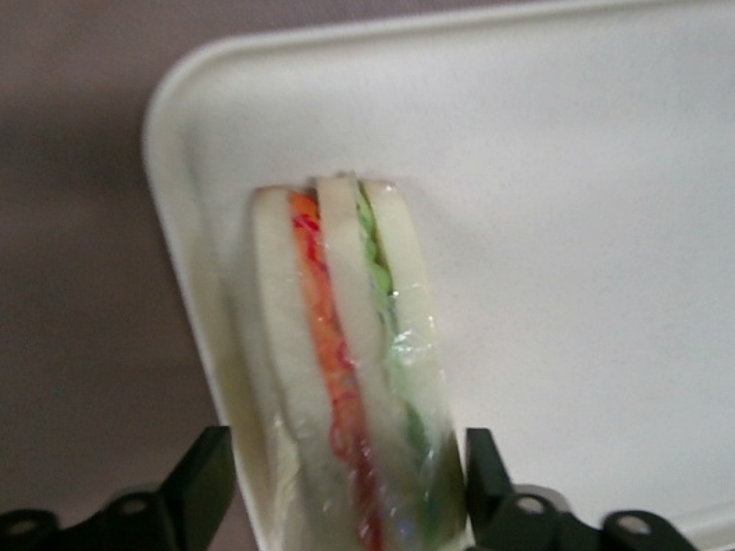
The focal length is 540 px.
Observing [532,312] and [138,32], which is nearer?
[138,32]

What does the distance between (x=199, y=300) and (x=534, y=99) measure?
13.7 cm

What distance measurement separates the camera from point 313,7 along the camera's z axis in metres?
0.166

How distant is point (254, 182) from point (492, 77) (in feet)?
0.288

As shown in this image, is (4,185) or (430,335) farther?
(4,185)

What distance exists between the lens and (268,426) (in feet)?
0.492

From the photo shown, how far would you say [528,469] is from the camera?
24.4cm

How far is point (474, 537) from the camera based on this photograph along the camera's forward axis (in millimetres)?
143

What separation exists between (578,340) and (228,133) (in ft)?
0.524

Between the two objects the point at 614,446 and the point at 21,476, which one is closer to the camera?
the point at 21,476

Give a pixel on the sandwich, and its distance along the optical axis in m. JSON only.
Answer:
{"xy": [353, 392], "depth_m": 0.141}

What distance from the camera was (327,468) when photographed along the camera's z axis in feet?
0.453

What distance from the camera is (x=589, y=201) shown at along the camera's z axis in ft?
0.663

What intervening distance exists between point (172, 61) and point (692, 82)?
181mm

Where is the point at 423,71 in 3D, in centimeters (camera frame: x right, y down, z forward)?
(1.8, -6.7, 17.7)

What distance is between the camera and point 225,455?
152mm

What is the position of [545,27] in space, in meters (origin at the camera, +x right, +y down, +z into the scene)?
(0.060, -0.084, 0.177)

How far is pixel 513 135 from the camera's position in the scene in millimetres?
188
